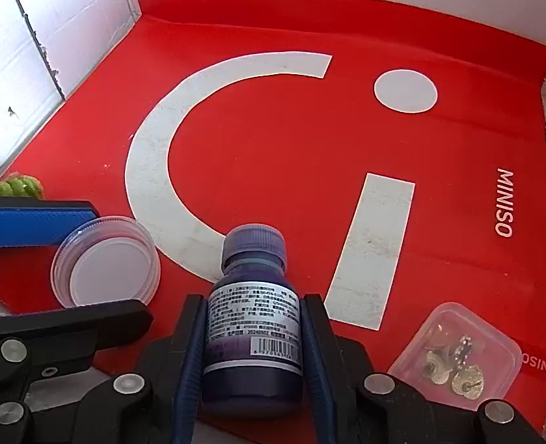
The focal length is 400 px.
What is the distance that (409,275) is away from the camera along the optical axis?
0.139 m

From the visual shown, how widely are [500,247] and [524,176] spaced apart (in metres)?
0.042

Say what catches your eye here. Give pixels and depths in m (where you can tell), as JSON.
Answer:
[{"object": "small clear container", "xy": [455, 363]}, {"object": "purple bottle", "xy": [254, 318], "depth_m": 0.104}]

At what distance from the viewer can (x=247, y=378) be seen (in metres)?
0.094

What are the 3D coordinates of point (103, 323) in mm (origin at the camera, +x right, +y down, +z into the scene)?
(-53, 32, 114)

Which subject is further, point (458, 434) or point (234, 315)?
point (234, 315)

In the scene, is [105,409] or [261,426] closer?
[105,409]

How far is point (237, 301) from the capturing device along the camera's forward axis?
0.354 feet

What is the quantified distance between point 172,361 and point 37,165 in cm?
15.4

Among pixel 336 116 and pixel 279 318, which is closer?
pixel 279 318

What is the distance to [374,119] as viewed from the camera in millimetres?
180

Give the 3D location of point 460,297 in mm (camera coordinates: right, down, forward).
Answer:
(68, 27, 131)

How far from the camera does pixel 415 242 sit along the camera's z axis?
146mm

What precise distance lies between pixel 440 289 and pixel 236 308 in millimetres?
76

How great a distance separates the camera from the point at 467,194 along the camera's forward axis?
0.154m

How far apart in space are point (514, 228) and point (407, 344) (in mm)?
69

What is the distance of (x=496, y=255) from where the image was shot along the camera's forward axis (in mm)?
138

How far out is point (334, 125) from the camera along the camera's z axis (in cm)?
18.0
